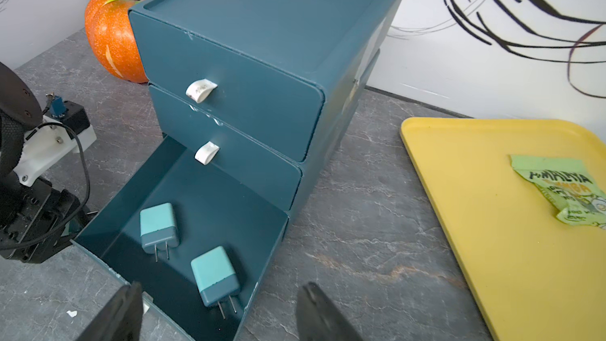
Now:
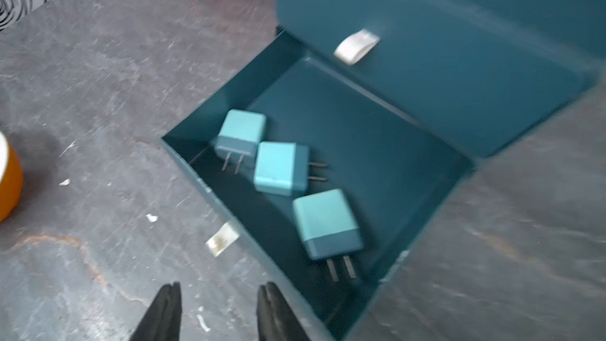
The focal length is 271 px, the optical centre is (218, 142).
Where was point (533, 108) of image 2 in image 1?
[291, 184]
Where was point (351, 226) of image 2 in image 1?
[230, 272]
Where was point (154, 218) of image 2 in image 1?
[74, 313]
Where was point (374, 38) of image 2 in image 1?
[216, 147]
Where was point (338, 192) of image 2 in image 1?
[220, 248]
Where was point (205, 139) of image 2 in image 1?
[116, 228]
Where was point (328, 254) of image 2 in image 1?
[216, 298]
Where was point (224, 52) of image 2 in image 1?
[127, 148]
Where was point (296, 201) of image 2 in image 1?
[192, 262]
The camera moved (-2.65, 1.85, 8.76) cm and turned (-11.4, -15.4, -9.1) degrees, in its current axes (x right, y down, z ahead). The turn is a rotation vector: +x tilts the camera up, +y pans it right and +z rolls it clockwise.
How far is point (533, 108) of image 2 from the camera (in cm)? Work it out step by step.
In image 1: (291, 184)
Lens distortion: small
With the camera's turn undone = (291, 184) rotated by (11.4, 15.4, 9.1) degrees = (371, 150)
Disparity in x = 371 − 533 = -162 px
Pixels from centre = 371 − 218 = 153 px
Depth = (focal length × move right − pixels from centre × move ahead) ÷ disparity = (271 × (-2.65) − 153 × 8.76) ÷ (-162) = (-718.15 − 1340.28) ÷ (-162) = -2058.43 ÷ (-162) = 12.7 cm
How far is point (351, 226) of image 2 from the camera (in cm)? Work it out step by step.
In image 1: (230, 272)
Lens distortion: small, but non-square pixels can throw off triangulation
Estimated depth ≈ 20.5 cm
